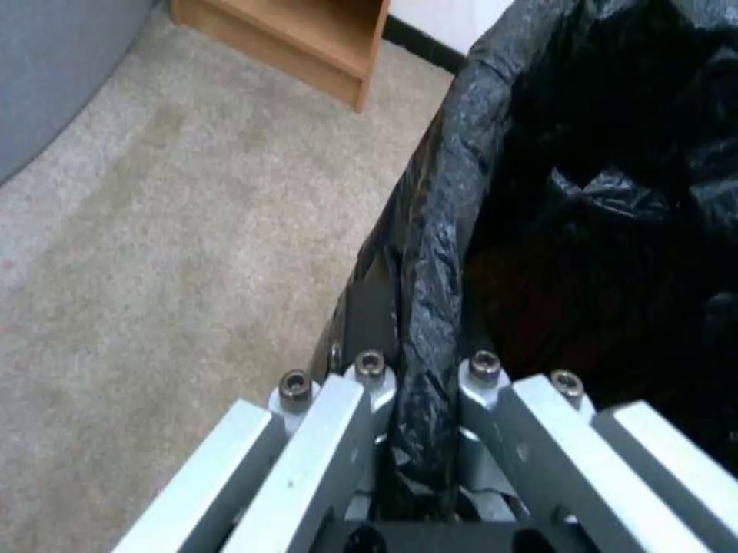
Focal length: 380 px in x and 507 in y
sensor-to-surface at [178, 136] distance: 0.586 m.
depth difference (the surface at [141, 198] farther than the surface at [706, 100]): 0.350 m.
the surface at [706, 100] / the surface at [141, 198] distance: 0.569 m.
